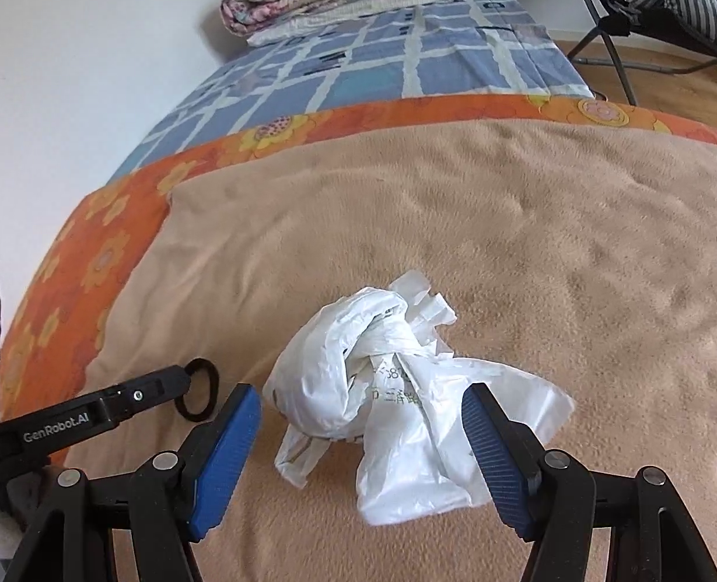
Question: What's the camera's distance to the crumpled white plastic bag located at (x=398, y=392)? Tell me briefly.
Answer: About 135 millimetres from the camera.

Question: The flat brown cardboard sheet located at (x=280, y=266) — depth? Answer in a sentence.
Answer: I don't see the flat brown cardboard sheet anywhere in the frame.

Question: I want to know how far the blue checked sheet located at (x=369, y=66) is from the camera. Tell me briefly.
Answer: Estimated at 534 millimetres.

